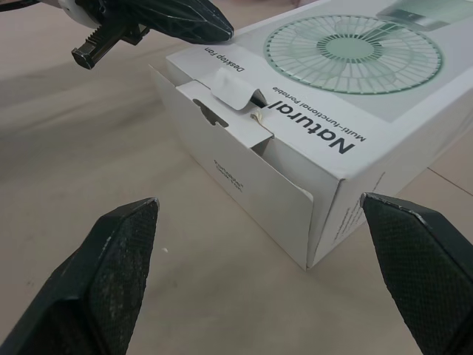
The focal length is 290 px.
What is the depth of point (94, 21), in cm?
18.9
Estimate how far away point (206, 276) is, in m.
0.183
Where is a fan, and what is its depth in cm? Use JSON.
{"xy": [347, 55], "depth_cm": 18.6}
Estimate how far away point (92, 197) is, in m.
0.229
